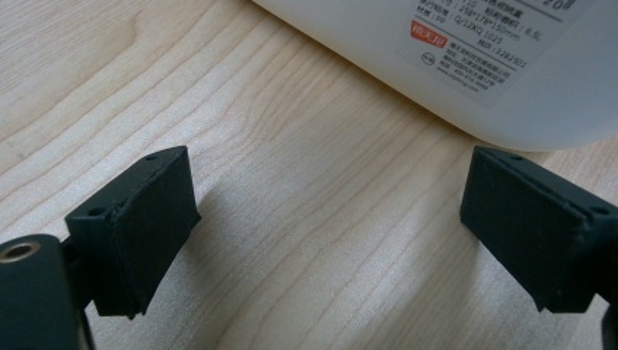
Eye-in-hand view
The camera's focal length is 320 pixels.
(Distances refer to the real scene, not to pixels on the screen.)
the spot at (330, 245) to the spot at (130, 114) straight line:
3.3 inches
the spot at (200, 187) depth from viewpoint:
4.0 inches
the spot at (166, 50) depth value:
4.8 inches
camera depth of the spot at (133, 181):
2.8 inches
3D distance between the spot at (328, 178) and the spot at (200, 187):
1.6 inches
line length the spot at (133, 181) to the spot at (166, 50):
2.9 inches
